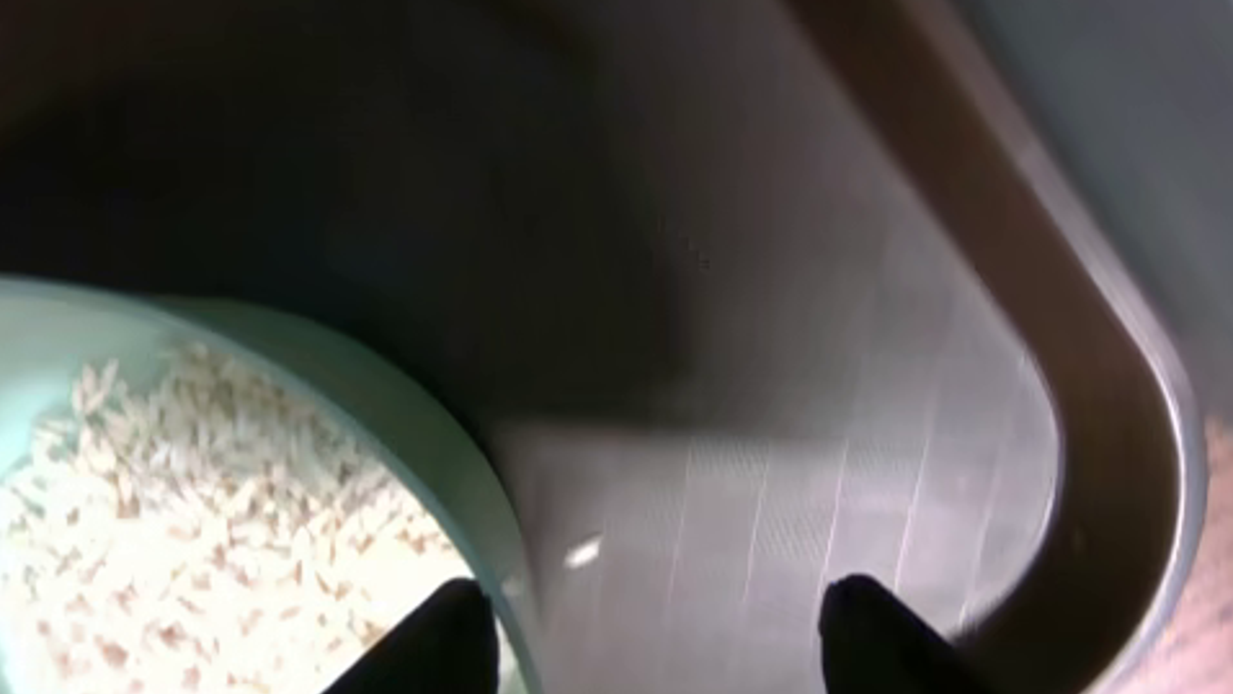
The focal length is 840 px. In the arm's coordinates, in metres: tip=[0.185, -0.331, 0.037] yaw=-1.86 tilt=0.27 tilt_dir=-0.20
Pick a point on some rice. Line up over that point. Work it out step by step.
Rice: at (217, 550)
Going straight down, the gripper lands at: (651, 480)
Gap right in the image ≈ -0.071 m
Gap up in the image ≈ -0.013 m
Image right, in the arm's axes = (cos(yaw), sin(yaw)) = (cos(-1.86), sin(-1.86)) = (-0.285, -0.958)
Image up, in the arm's axes = (-sin(yaw), cos(yaw)) = (0.958, -0.285)
Move = gap right × image right + gap up × image up = -0.071 × (-0.285, -0.958) + (-0.013) × (0.958, -0.285) = (0.008, 0.072) m
Goal = tip + move = (0.185, -0.331) + (0.008, 0.072) = (0.193, -0.259) m
Length of the move = √(0.008² + 0.072²) = 0.072 m
Lined up to begin with (within 0.02 m)? 0.072 ≥ 0.02, so no
